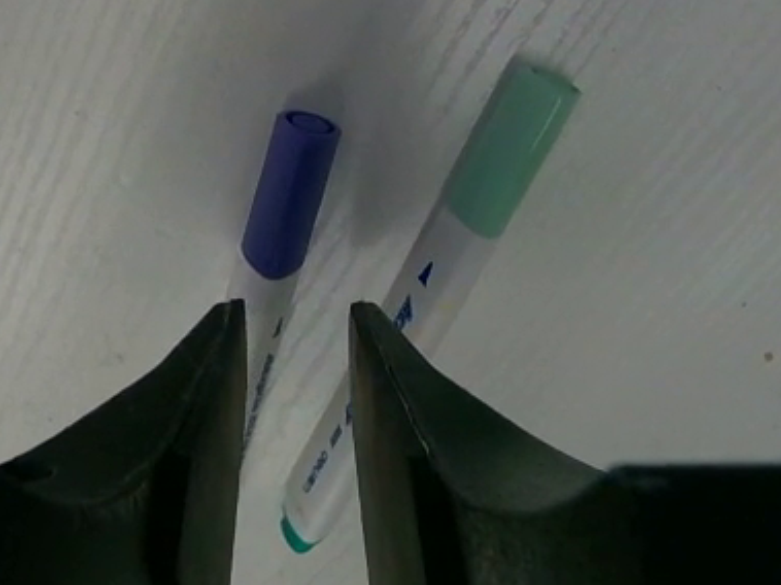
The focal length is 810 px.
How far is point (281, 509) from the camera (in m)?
0.196
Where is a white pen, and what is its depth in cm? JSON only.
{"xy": [530, 101], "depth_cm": 14.2}
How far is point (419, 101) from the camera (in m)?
0.150
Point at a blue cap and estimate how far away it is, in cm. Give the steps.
Location: (301, 147)
Edge pixels: (266, 277), (311, 115)
Apparent size = √((311 - 266)² + (277 - 115)²) = 168 px
Physical size ≈ 3.3 cm
Distance = focal length · physical size / apparent size = 810 · 3.3 / 168 = 15.9 cm
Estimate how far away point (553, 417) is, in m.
0.181
